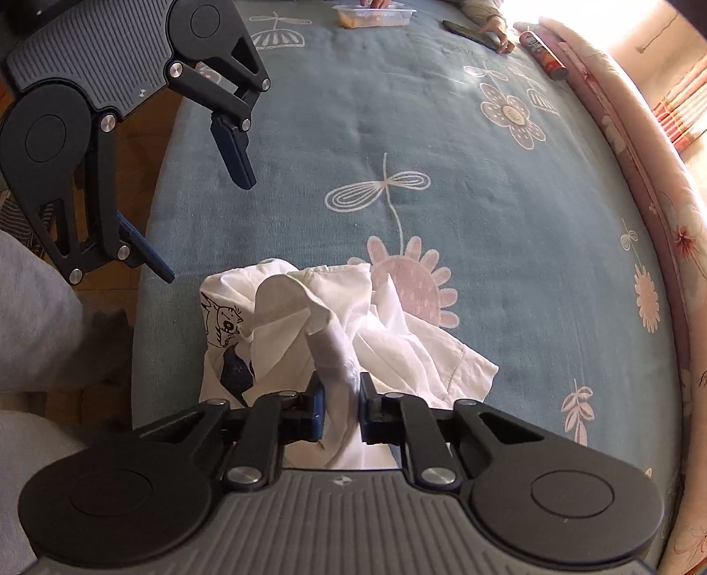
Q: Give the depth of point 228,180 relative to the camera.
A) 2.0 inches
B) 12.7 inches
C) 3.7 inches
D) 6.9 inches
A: B) 12.7 inches
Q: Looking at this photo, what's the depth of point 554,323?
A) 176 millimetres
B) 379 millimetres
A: B) 379 millimetres
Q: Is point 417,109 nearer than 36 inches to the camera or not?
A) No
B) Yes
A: B) Yes
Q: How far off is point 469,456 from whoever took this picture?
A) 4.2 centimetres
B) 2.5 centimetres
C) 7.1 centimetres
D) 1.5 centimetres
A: C) 7.1 centimetres
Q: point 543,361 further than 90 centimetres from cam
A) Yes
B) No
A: B) No
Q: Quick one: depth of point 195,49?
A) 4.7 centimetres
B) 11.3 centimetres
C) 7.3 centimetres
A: B) 11.3 centimetres
